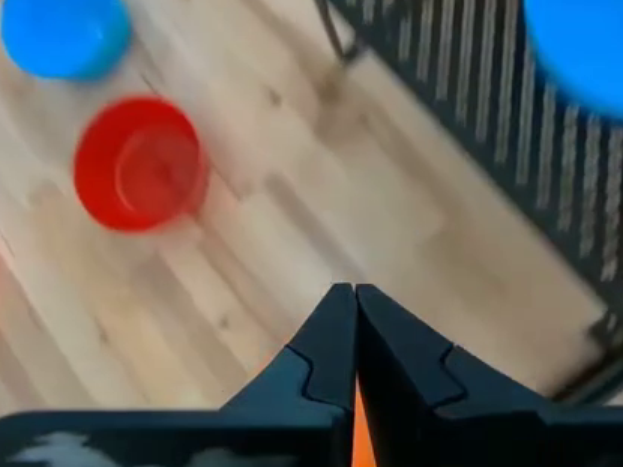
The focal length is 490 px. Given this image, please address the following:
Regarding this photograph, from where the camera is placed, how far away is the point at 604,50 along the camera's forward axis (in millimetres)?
233

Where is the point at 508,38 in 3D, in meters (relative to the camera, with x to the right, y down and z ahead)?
(0.107, -0.106, 0.262)

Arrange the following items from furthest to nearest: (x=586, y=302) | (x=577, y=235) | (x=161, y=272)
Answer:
(x=161, y=272)
(x=586, y=302)
(x=577, y=235)

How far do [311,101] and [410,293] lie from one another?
0.18m

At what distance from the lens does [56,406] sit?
455mm

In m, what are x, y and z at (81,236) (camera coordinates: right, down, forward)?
(-0.217, 0.003, 0.461)

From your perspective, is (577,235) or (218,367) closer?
(577,235)

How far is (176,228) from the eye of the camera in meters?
0.44

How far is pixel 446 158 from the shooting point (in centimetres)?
39.6

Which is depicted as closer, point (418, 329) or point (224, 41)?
point (418, 329)

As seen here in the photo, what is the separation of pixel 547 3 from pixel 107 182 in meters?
0.37

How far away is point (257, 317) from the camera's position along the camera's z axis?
0.42 meters

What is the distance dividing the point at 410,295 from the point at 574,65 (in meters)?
0.22

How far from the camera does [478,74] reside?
0.866ft

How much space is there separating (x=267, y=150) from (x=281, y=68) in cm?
7.5

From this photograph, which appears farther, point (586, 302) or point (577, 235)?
point (586, 302)

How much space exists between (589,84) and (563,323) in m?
0.22

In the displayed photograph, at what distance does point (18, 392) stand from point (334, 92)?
1.333ft

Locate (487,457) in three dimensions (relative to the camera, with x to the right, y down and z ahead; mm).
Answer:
(16, 21, 45)

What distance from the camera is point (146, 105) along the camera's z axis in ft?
1.37

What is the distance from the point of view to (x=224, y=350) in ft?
1.39

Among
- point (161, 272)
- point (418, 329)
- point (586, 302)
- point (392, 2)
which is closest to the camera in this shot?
point (418, 329)

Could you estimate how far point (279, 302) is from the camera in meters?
0.42
